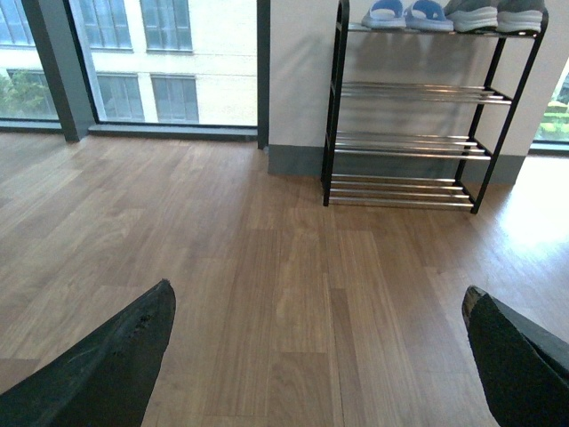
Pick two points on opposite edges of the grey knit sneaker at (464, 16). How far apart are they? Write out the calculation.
Physical size ≈ 11.9 cm
Edges: (446, 16), (496, 16)
Size in pixels = 496 - 446 = 50 px
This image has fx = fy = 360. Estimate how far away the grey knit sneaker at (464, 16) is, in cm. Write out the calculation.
Depth = focal length * physical size / size in pixels = 360 * 11.9 / 50 = 85.7 cm
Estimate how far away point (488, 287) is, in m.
0.838
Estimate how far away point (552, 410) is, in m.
0.069
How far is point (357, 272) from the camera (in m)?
0.874
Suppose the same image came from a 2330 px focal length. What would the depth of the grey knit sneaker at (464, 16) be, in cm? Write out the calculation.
Depth = focal length * physical size / size in pixels = 2330 * 11.9 / 50 = 554.5 cm
